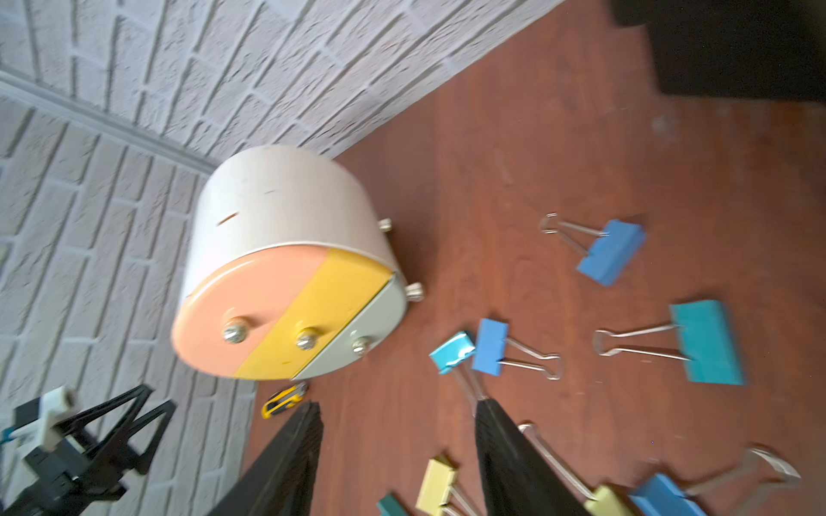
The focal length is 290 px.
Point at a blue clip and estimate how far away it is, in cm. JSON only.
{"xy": [454, 351], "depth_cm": 32.4}
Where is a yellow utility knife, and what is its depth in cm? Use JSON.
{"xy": [288, 398], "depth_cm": 53.8}
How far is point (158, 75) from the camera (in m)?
0.509
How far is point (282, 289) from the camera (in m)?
0.262
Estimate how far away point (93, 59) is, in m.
0.486
